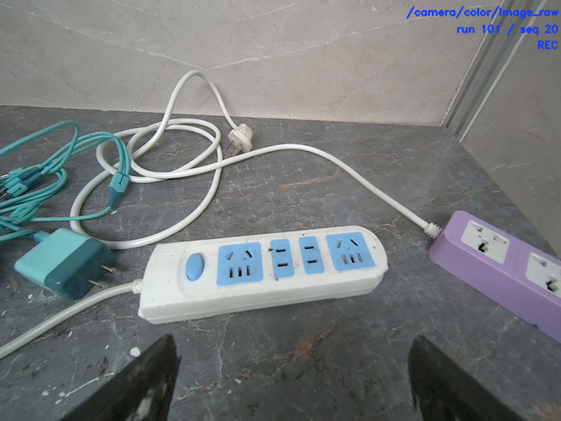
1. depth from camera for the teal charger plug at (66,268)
Estimated at 17.6 centimetres.
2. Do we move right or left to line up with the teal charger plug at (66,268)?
I'd say left.
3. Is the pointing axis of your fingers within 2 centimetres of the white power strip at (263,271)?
No.
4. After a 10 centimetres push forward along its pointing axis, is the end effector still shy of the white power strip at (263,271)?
No.
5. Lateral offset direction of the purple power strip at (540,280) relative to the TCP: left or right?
Right, judging by the image.
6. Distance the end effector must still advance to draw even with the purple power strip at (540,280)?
About 8.0 centimetres along the axis.
